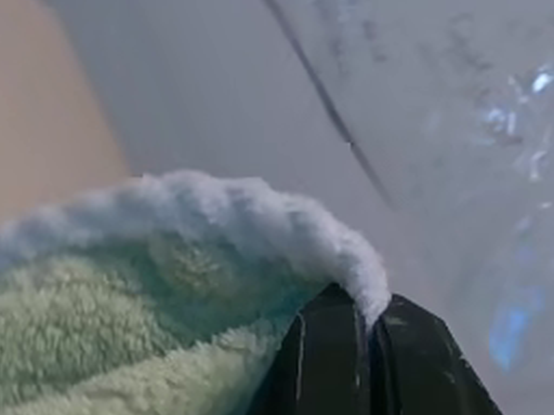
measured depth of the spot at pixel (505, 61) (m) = 1.317
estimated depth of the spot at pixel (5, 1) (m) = 1.071
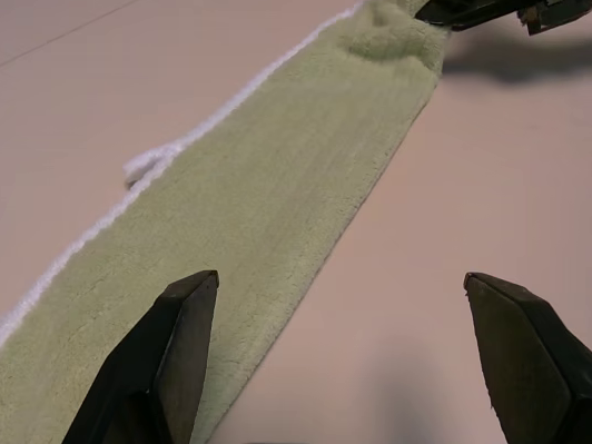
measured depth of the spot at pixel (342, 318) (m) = 0.198
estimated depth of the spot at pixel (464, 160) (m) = 0.268
